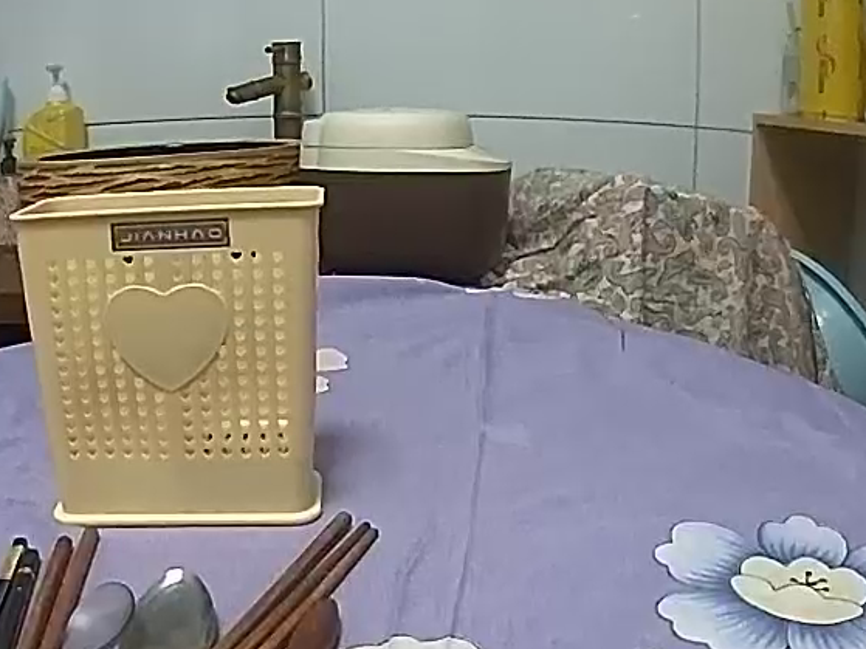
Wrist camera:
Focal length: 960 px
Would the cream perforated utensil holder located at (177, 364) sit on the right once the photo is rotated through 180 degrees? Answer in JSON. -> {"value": "yes"}
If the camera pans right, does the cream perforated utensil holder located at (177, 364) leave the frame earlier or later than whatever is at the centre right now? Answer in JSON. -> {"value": "earlier"}
